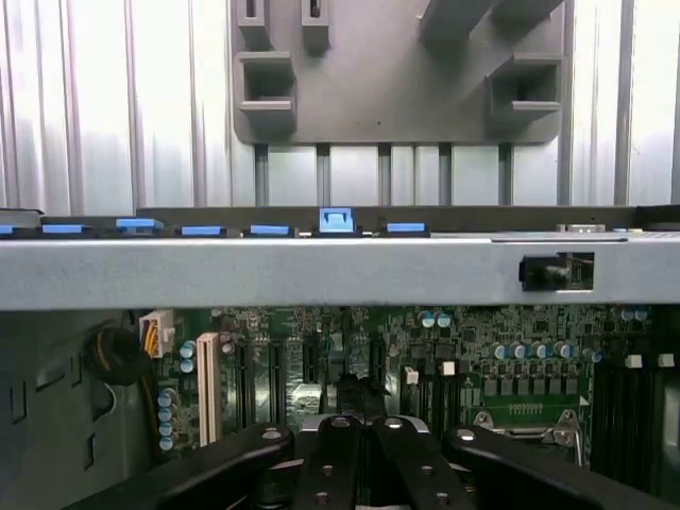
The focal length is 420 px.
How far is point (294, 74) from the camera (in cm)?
25.3
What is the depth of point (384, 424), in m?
0.11
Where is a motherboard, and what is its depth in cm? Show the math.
Pixel: (504, 369)
Edges: (156, 377), (592, 385)
Size in the image = √((592 - 156)² + (385 - 377)²) = 436 px
Actual size ≈ 27.5 cm
Distance from the camera = focal length · actual size / size in the image = 420 · 27.5 / 436 = 26.5 cm
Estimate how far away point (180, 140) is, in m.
0.27
